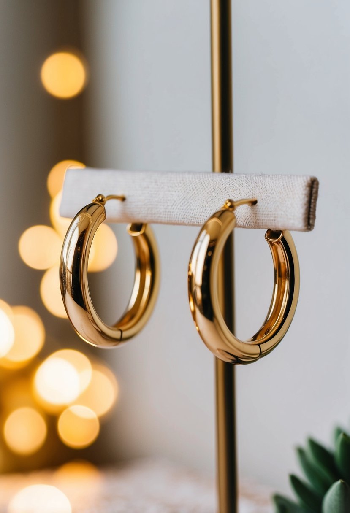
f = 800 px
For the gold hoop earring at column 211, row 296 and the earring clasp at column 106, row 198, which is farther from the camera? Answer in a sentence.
When the gold hoop earring at column 211, row 296 and the earring clasp at column 106, row 198 are compared by camera distance, the farther is the earring clasp.
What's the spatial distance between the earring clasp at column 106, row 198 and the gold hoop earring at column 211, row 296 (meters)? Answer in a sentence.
From the earring clasp at column 106, row 198 to the gold hoop earring at column 211, row 296 it is 0.04 metres.
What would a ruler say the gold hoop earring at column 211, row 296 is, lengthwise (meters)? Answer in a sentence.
In the real world, the longest dimension of the gold hoop earring at column 211, row 296 is about 0.03 metres.
